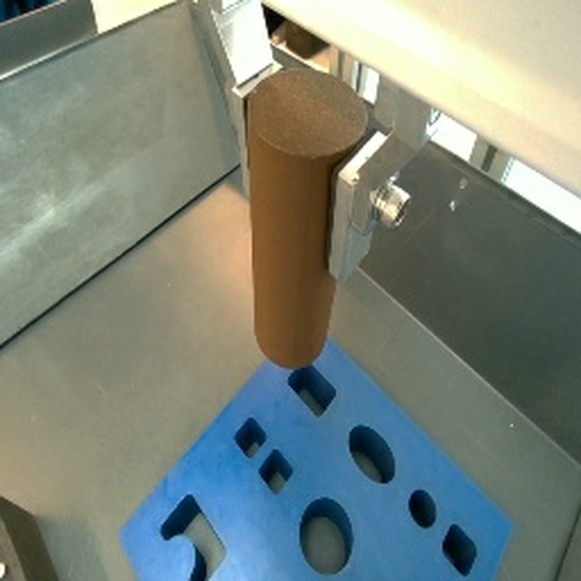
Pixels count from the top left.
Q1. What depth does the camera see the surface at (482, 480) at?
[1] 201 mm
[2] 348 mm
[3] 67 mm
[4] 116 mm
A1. 2

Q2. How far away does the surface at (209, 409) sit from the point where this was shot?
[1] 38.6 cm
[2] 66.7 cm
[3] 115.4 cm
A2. 1

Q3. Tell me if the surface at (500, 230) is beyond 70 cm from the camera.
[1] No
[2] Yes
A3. 1

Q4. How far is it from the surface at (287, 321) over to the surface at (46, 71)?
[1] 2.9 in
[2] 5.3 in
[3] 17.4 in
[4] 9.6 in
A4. 3

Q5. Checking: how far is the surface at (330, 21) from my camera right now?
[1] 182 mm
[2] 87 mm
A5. 2

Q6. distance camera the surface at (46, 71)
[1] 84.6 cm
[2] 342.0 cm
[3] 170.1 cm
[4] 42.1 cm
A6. 4

